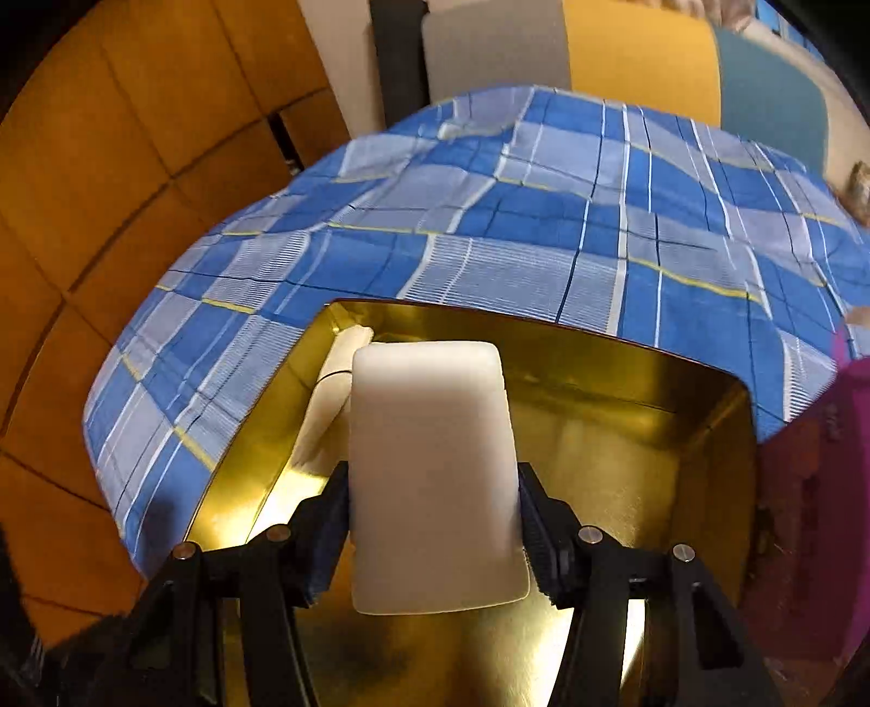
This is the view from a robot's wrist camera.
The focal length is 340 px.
At which pixel can you see the white foam block, and how far away, in cm? (433, 473), 10.3 cm
